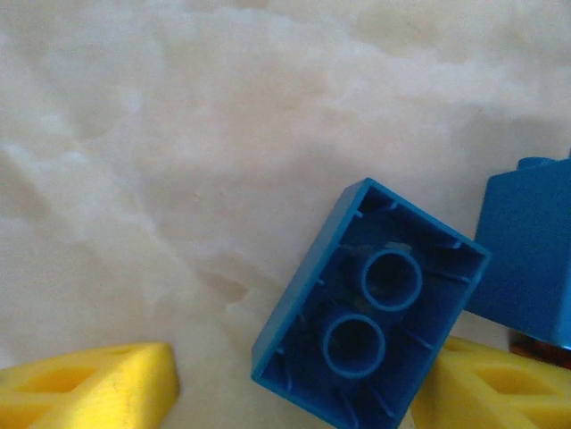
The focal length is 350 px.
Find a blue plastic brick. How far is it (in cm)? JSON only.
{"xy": [350, 341], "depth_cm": 8.5}
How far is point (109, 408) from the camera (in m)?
0.07
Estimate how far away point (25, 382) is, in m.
0.06
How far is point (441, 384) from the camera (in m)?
0.07
